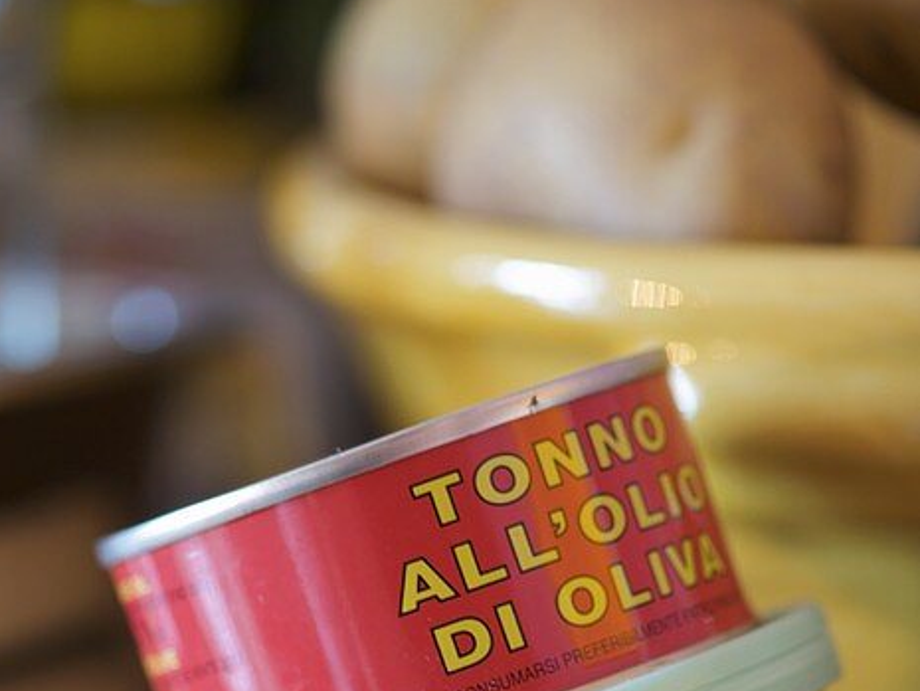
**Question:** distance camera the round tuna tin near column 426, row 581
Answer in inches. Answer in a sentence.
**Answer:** The round tuna tin near column 426, row 581 lies at roughly 23.6 in from the camera.

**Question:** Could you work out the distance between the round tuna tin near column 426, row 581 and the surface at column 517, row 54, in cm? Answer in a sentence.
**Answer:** Measured in 3D, the distance from the round tuna tin near column 426, row 581 to the surface at column 517, row 54 is 14.8 cm.

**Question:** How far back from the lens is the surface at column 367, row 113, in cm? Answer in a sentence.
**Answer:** Measured from the camera, the surface at column 367, row 113 is 78.6 cm away.

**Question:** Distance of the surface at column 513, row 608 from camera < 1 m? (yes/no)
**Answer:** yes

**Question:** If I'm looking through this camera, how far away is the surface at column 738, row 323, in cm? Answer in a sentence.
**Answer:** The surface at column 738, row 323 appears at a camera distance of 68.0 cm.

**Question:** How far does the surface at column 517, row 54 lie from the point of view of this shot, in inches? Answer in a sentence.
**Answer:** Relative to the camera, the surface at column 517, row 54 sits at a depth of 28.1 in.

